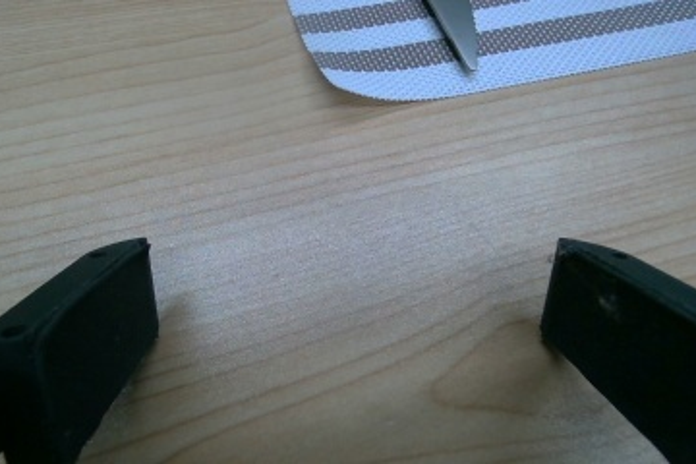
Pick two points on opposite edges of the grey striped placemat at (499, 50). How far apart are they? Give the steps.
True span ≈ 12.8 cm
Endpoints: (310, 50), (691, 50)
Apparent span = 691 - 310 = 381 px
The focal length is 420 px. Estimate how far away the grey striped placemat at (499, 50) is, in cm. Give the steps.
Distance = focal length × true span / apparent span = 420 × 12.8 / 381 = 14.1 cm
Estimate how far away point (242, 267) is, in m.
0.106
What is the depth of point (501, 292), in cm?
10.3
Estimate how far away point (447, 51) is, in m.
0.139
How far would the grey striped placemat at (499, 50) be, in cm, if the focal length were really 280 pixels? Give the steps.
Distance = focal length × true span / apparent span = 280 × 12.8 / 381 = 9.4 cm
